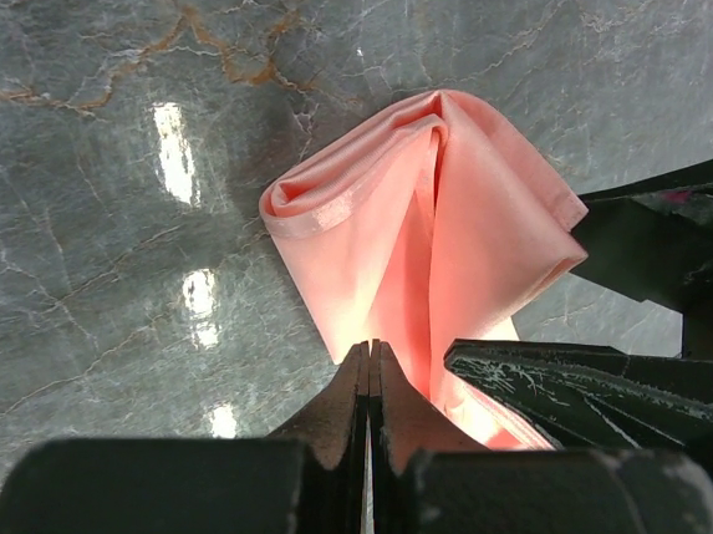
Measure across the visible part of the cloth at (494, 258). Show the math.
Real size ≈ 11.0 cm
Edges: (336, 361), (581, 203)
Size in pixels = √((581 − 336)² + (361 − 203)²) = 292 px
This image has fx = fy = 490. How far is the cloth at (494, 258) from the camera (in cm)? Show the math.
Depth = focal length × real size / size in pixels = 490 × 11.0 / 292 = 18.5 cm
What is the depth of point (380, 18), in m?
0.166
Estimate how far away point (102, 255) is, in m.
0.142
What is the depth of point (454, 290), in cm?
18.9
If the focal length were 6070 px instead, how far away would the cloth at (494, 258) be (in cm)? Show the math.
Depth = focal length × real size / size in pixels = 6070 × 11.0 / 292 = 228.7 cm
